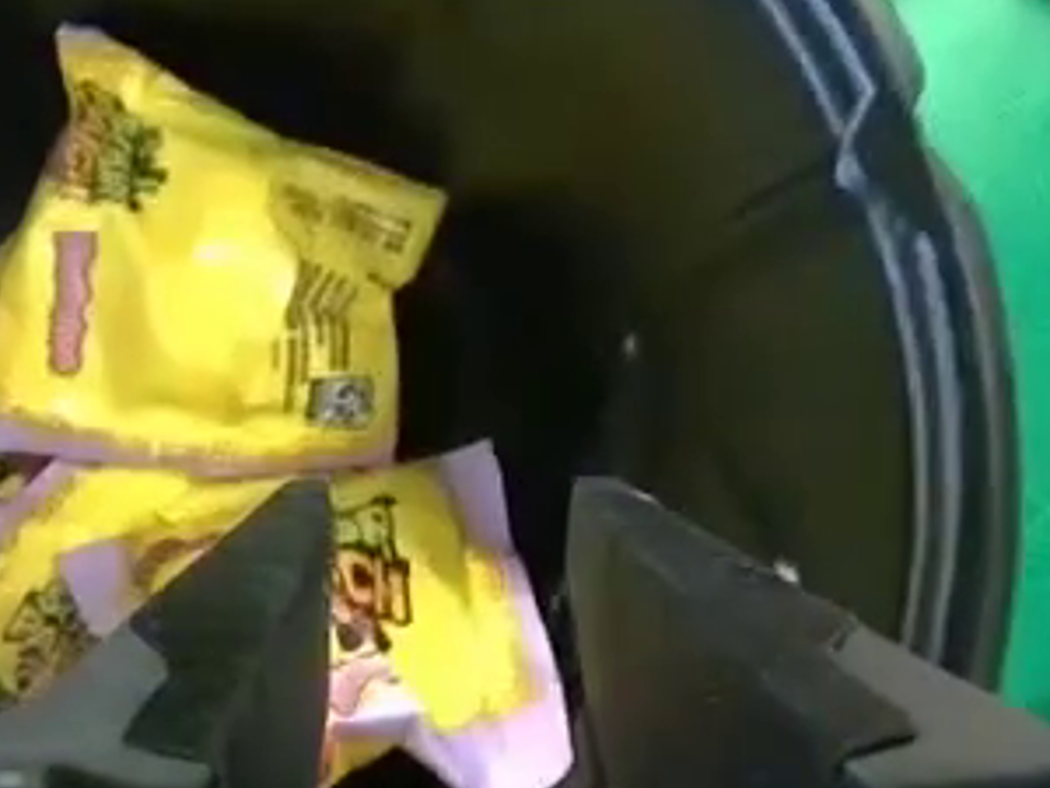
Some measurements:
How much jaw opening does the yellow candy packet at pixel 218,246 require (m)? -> 0.07m.
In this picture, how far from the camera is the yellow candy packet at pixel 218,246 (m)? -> 0.20m.
